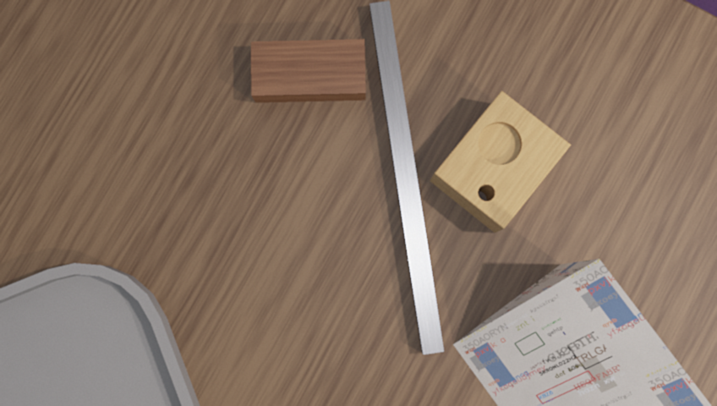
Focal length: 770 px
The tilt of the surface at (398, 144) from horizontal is 0°.
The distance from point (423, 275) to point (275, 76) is 6.0 inches.
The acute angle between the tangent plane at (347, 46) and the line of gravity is 90°.
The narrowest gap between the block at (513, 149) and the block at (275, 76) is 2.5 inches.
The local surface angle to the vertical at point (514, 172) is 90°.
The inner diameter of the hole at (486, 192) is 0.4 inches.
